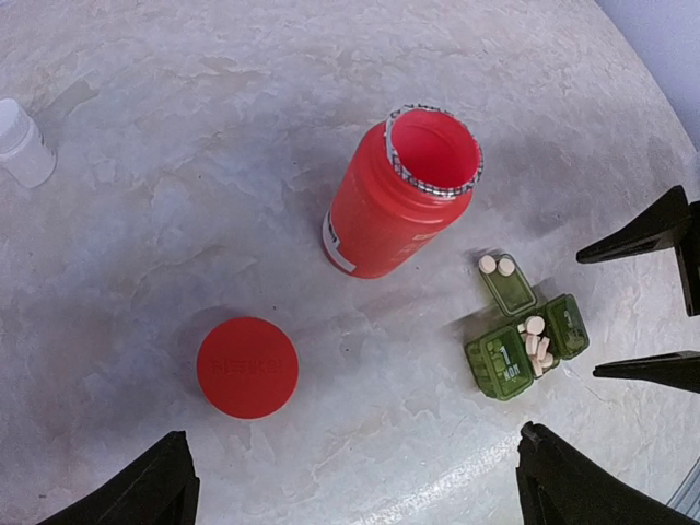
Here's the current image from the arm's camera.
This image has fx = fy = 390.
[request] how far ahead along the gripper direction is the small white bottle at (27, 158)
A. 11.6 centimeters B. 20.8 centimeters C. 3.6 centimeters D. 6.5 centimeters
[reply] A
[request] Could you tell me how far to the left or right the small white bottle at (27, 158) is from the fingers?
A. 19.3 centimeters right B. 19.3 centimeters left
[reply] B
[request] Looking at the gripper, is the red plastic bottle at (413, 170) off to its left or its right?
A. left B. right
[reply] B
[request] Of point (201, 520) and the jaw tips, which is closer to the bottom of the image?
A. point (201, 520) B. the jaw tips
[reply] A
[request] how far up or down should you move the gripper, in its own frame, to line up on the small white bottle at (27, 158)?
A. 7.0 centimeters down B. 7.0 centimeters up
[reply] B
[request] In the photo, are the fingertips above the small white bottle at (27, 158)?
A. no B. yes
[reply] A
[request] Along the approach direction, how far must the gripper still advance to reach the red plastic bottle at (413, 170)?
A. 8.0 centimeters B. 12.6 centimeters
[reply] A
